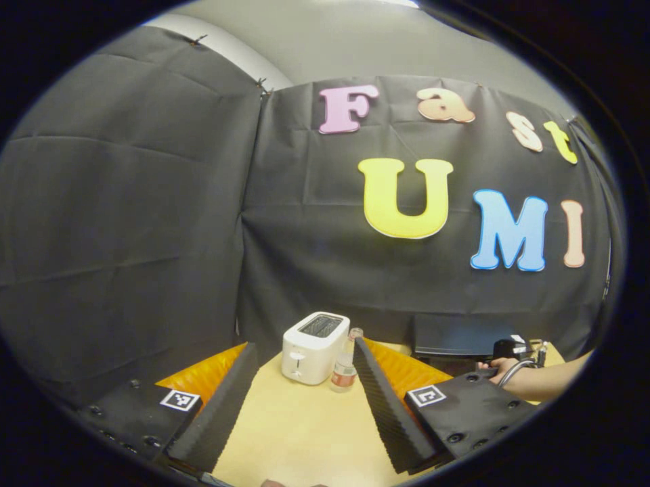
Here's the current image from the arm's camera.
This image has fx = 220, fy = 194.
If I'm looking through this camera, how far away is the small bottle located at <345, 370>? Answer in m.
~0.455m

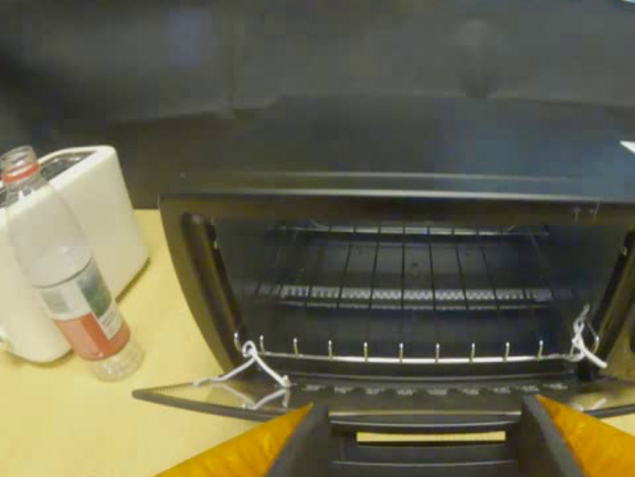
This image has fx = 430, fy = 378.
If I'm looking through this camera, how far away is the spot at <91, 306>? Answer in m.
~0.322m

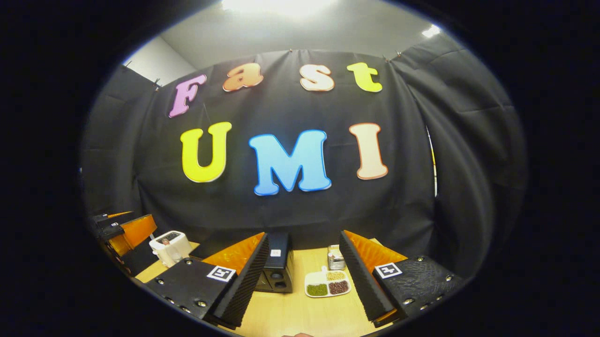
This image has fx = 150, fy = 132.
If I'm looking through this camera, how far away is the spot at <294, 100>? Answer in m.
~0.660m

